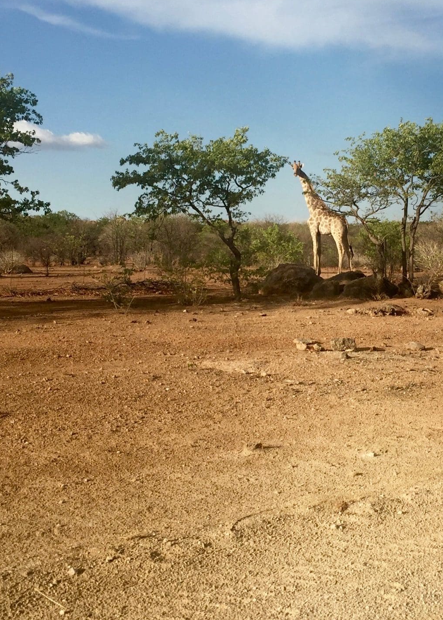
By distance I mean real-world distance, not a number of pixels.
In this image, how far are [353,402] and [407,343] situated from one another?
12.6ft

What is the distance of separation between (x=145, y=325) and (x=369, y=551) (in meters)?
8.83

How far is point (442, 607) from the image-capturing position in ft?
10.0

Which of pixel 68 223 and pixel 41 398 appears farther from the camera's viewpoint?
pixel 68 223

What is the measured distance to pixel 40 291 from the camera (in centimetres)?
1958

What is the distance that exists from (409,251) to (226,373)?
15527 mm

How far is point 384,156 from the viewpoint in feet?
59.0

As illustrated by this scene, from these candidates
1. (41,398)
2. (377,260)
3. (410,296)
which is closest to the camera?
(41,398)

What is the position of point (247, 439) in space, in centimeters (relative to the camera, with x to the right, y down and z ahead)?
(21, 105, 544)

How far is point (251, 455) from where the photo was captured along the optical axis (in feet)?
16.6

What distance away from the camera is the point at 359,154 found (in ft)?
60.3

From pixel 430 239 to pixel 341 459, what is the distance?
29721 millimetres

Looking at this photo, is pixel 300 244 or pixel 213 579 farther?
pixel 300 244

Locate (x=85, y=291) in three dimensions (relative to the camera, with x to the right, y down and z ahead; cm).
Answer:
(-396, -53, 1950)

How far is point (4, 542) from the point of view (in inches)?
144

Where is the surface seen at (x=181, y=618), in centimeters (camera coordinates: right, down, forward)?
(-18, 137, 297)

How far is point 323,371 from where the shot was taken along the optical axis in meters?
7.97

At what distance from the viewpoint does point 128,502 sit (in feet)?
13.7

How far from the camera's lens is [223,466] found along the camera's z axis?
190 inches

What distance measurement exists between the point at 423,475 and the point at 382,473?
27 centimetres

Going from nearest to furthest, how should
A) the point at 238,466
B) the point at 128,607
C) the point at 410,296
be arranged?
the point at 128,607
the point at 238,466
the point at 410,296

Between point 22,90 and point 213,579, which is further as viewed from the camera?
point 22,90

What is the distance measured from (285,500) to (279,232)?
86.9 ft
